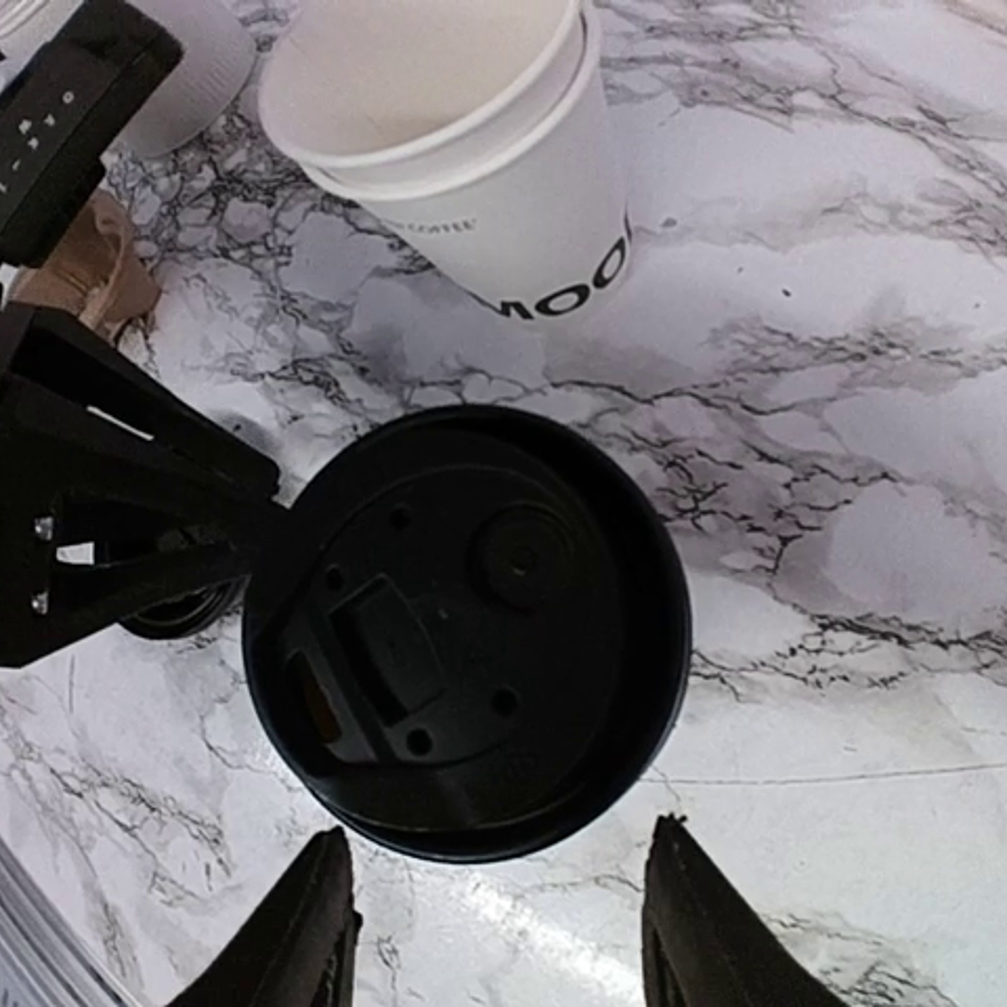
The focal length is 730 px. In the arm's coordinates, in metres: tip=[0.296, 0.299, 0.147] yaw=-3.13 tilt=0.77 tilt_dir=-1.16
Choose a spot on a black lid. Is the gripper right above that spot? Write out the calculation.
Black lid: at (468, 634)
Going straight down, the gripper lands at: (541, 834)
Error right in the picture ≈ -0.011 m
Error up in the picture ≈ 0.034 m
Picture right, in the arm's axes = (cos(yaw), sin(yaw)) = (cos(-3.13), sin(-3.13)) = (-1.000, -0.012)
Picture up, in the arm's axes = (-sin(yaw), cos(yaw)) = (0.012, -1.000)
Move = error right * picture right + error up * picture up = -0.011 * (-1.000, -0.012) + 0.034 * (0.012, -1.000) = (0.011, -0.034) m
Target = tip + move = (0.296, 0.299) + (0.011, -0.034) = (0.307, 0.265) m
Length of the move = sqrt(0.011^2 + (-0.034)^2) = 0.036 m
Lined up (within 0.02 m)? 0.036 >= 0.02, so no
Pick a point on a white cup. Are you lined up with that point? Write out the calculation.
White cup: at (496, 131)
Going straight down, the gripper lands at: (541, 834)
Error right in the picture ≈ -0.004 m
Error up in the picture ≈ 0.140 m
Picture right, in the arm's axes = (cos(yaw), sin(yaw)) = (cos(-3.13), sin(-3.13)) = (-1.000, -0.012)
Picture up, in the arm's axes = (-sin(yaw), cos(yaw)) = (0.012, -1.000)
Move = error right * picture right + error up * picture up = -0.004 * (-1.000, -0.012) + 0.140 * (0.012, -1.000) = (0.006, -0.140) m
Target = tip + move = (0.296, 0.299) + (0.006, -0.140) = (0.302, 0.159) m
Length of the move = sqrt(0.006^2 + (-0.140)^2) = 0.140 m
Lined up (within 0.02 m)? 0.140 >= 0.02, so no
